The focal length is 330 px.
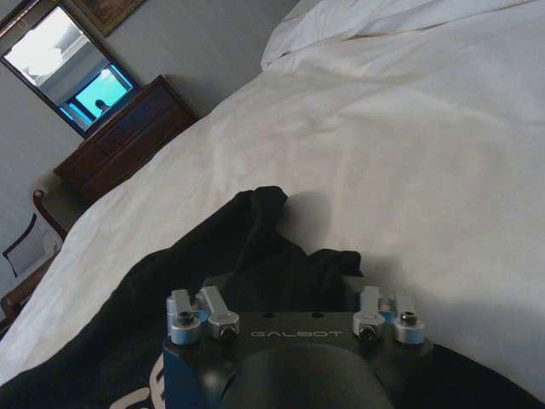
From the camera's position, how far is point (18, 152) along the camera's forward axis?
2.93 metres

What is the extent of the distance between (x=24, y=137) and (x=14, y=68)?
566mm

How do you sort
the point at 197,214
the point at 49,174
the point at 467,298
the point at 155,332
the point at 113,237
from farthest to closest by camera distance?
the point at 49,174
the point at 113,237
the point at 197,214
the point at 155,332
the point at 467,298

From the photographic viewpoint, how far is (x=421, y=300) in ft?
0.65

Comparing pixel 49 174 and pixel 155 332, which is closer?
pixel 155 332

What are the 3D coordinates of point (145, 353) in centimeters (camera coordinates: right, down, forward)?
(-11.8, 14.0, 31.7)

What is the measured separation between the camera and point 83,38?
8.882 ft

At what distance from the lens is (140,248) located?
0.55 meters

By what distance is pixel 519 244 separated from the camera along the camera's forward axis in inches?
7.42

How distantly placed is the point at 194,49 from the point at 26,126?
1605mm

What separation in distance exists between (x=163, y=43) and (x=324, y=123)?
9.623 ft

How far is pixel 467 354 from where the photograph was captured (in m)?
0.17

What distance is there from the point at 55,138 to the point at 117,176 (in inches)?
31.11

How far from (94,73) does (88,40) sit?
25.5 cm

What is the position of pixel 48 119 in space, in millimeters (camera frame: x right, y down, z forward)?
(-1925, -763, 2888)

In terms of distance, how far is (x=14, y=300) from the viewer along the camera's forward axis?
1.42 meters

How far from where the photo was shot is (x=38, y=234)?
314.7cm

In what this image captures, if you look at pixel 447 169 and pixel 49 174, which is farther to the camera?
pixel 49 174

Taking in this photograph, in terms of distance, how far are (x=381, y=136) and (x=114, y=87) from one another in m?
3.10

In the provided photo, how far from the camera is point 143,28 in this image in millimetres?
2804

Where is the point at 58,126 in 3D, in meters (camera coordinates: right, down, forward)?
(-1.859, -0.712, 2.925)

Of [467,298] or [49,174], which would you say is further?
[49,174]

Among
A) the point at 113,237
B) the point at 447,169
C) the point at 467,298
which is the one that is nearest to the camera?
the point at 467,298
